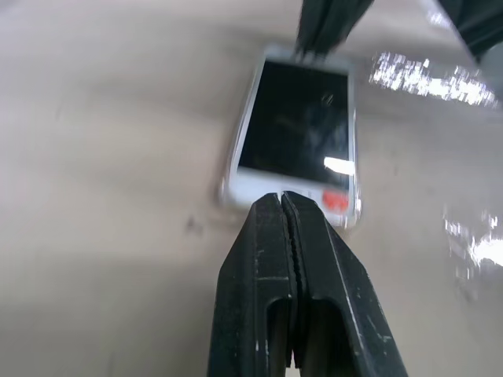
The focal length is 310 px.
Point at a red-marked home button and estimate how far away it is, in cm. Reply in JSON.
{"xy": [335, 202], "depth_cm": 12.7}
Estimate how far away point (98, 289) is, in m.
0.097
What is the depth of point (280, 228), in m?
0.071
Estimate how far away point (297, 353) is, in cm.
6.4
